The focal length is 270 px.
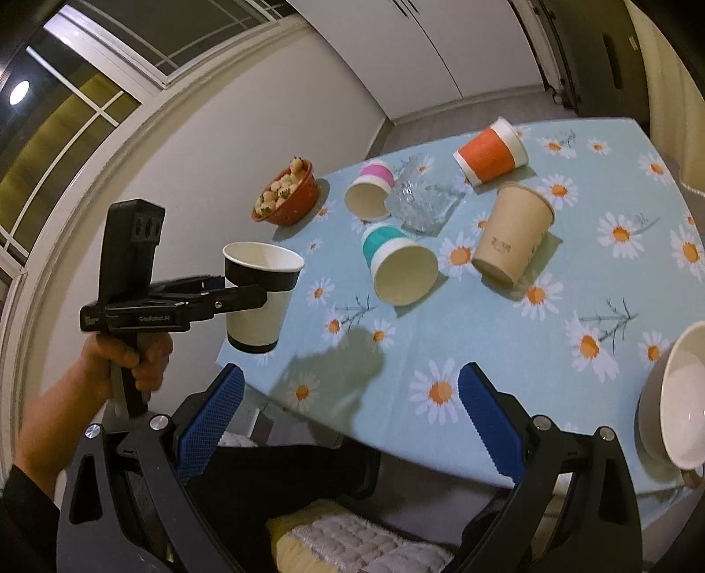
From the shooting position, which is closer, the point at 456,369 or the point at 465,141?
the point at 456,369

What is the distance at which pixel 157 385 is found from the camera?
0.665 feet

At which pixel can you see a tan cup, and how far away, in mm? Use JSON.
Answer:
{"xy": [513, 234], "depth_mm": 207}

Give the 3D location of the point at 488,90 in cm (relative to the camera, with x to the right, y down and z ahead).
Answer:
(77.4, -112.3, 103.2)

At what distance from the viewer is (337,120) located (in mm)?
1177

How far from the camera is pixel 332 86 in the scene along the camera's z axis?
1.13 m

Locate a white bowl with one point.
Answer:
(679, 397)

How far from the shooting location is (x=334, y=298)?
1.292 ft

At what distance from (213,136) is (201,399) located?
952 mm

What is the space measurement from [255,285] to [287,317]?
245 millimetres

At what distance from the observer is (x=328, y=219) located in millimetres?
516

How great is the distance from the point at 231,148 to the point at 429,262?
0.85 metres

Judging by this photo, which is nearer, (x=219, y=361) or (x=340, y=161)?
(x=219, y=361)

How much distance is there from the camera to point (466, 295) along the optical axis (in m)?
0.27

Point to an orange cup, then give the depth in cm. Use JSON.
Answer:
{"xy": [491, 150], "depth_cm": 27.1}

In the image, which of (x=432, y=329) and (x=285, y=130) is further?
(x=285, y=130)

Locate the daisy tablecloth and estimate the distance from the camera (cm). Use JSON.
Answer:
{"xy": [507, 353], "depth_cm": 21.5}

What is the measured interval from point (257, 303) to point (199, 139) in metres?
0.82

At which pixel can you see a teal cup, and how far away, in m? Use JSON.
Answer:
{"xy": [397, 265], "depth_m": 0.271}

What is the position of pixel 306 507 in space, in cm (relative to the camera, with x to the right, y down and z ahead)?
(-8.7, 42.9, 41.2)

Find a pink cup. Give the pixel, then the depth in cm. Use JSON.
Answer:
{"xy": [370, 190], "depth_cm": 37.6}

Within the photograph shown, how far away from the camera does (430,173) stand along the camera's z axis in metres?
0.31

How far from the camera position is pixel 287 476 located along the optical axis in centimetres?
40.4
